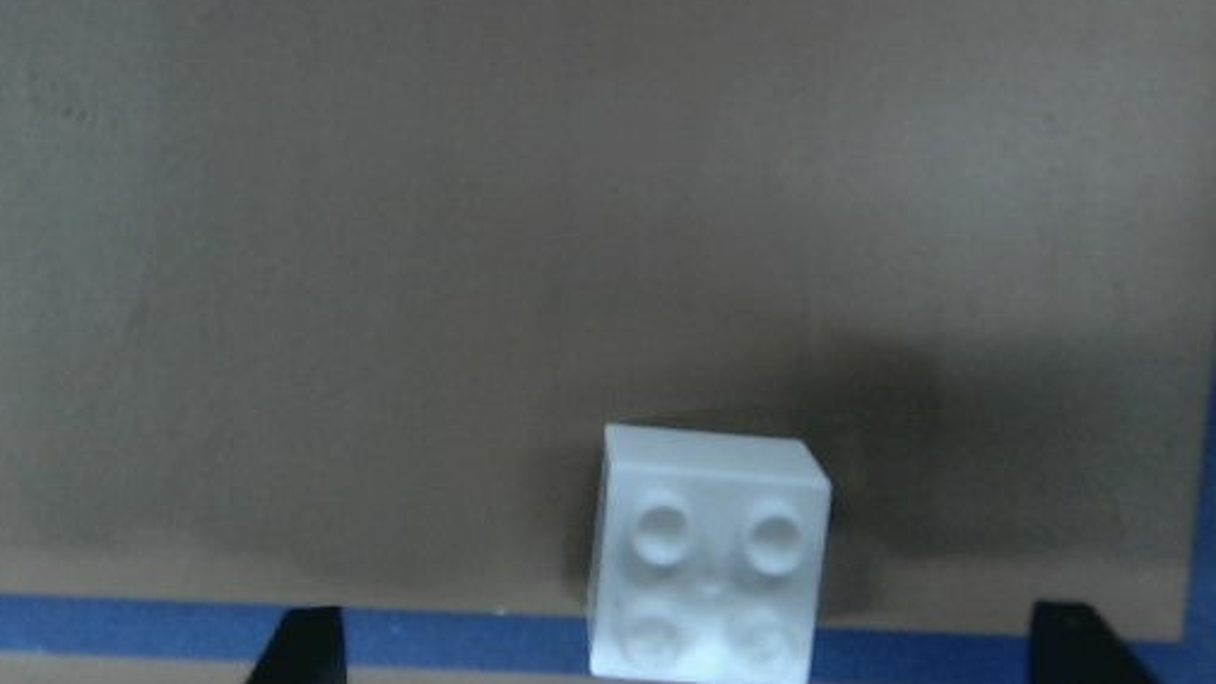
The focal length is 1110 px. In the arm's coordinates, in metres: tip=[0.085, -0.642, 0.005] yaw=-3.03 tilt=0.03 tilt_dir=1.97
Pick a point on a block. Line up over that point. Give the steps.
Block: at (713, 519)
Spot straight below the gripper: (692, 620)
Offset right in the picture ≈ 0.003 m
Offset up in the picture ≈ 0.017 m
Picture right, in the arm's axes = (cos(yaw), sin(yaw)) = (cos(-3.03), sin(-3.03)) = (-0.994, -0.111)
Picture up, in the arm's axes = (-sin(yaw), cos(yaw)) = (0.111, -0.994)
Move = offset right × picture right + offset up × picture up = 0.003 × (-0.994, -0.111) + 0.017 × (0.111, -0.994) = (-0.001, -0.017) m
Target = tip + move = (0.085, -0.642) + (-0.001, -0.017) = (0.084, -0.659) m
Length of the move = √((-0.001)² + (-0.017)²) = 0.017 m
Lined up before the move (within 0.02 m)? 0.017 < 0.02, so yes
